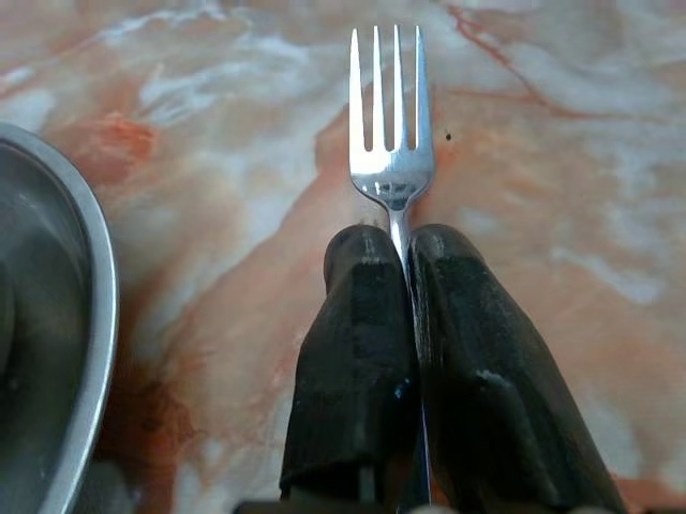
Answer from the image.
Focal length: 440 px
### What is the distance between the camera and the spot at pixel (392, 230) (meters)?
0.126 meters

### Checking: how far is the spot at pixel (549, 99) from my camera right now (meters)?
0.178 meters

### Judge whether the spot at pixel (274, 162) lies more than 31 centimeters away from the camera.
Nope

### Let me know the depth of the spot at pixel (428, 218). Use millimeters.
142 millimeters

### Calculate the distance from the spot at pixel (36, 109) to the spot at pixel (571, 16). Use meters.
0.257 meters

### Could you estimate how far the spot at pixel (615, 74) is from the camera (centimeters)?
18.5 centimeters

